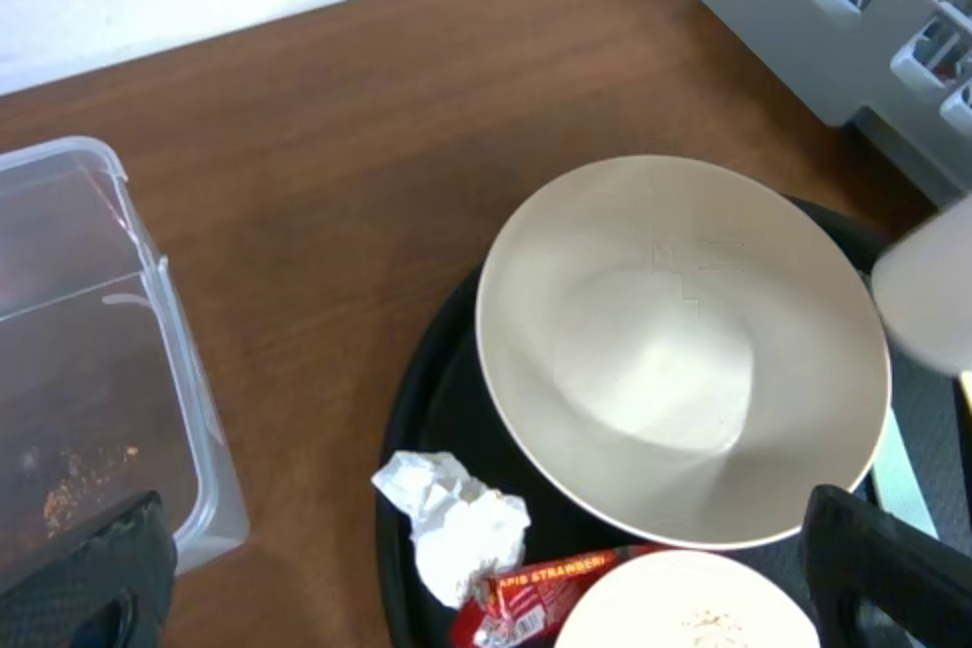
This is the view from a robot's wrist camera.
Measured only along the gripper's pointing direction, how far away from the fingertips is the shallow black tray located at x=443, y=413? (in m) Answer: 0.20 metres
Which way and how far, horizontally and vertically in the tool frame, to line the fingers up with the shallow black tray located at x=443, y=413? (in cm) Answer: left: 3 centimetres; down: 13 centimetres
